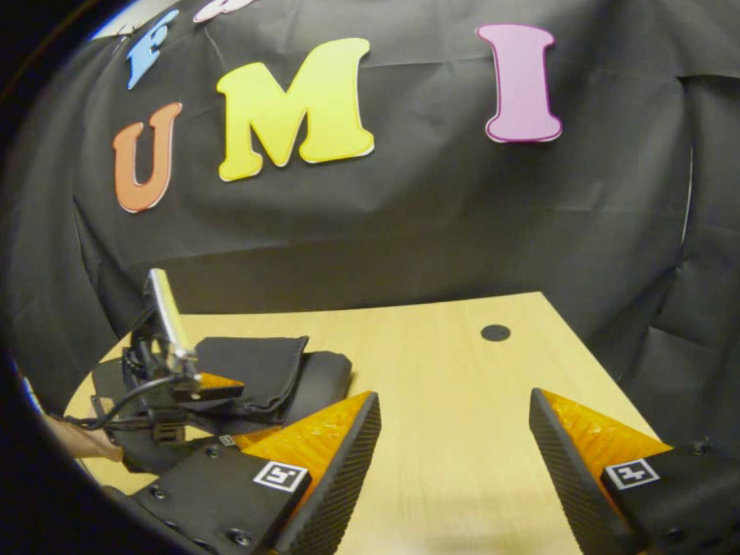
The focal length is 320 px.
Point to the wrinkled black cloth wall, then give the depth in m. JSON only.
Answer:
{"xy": [433, 224], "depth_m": 0.610}

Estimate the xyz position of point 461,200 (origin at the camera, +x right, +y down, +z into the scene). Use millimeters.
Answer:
(176, -174, 581)

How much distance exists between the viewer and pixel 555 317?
0.537m

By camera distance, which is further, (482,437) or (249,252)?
(249,252)

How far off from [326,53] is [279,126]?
20.3 cm

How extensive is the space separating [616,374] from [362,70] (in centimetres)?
118.8

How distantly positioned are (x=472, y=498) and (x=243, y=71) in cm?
93.0

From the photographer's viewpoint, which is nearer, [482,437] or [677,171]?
[482,437]

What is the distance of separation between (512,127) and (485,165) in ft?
0.350

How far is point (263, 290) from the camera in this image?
72.9 centimetres

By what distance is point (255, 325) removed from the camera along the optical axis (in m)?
0.717

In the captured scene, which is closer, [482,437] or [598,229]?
[482,437]

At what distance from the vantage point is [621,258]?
562 millimetres

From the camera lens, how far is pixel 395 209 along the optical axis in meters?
0.599

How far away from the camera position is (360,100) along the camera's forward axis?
20.50 inches

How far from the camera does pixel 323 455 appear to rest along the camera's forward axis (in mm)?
94

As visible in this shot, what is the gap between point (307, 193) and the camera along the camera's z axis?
60.2 centimetres

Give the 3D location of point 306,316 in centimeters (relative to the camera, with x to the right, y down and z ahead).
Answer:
(-15.5, 10.3, 73.2)
